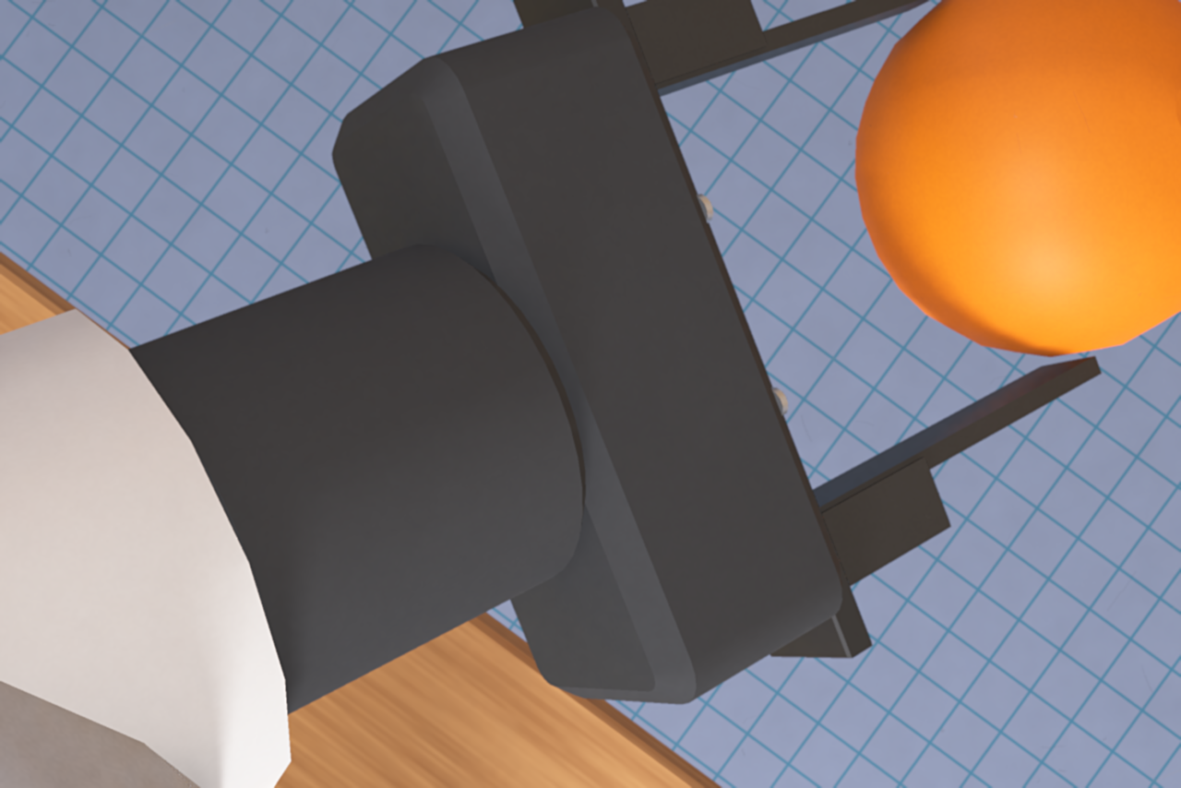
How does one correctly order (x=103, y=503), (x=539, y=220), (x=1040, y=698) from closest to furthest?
1. (x=103, y=503)
2. (x=539, y=220)
3. (x=1040, y=698)

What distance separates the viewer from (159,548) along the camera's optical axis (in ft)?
0.647

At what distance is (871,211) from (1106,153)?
4.8 centimetres

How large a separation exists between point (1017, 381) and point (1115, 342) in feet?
0.067

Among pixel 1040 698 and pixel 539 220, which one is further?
pixel 1040 698

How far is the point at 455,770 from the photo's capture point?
1.526 feet

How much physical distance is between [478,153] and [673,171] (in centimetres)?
3.4

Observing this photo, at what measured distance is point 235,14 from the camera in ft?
4.627

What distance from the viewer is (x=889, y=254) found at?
1.053 feet

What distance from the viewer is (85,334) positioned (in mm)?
214

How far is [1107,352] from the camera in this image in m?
1.398

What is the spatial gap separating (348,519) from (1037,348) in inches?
6.25

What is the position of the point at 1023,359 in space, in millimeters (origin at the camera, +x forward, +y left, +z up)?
(1398, -369, 30)

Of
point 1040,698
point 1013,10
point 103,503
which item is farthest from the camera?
point 1040,698

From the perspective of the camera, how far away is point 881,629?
1.390m

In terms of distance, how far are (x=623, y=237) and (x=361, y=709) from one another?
0.252 m

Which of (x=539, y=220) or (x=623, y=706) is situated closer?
(x=539, y=220)

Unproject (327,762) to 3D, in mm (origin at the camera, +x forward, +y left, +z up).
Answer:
(465, 75, -105)

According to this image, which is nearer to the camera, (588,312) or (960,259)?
(588,312)

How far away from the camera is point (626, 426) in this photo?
0.248 m

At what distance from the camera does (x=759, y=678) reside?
54.66 inches

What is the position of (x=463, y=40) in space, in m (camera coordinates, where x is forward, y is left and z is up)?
(1.409, 0.109, 0.304)

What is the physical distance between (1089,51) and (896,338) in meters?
1.120
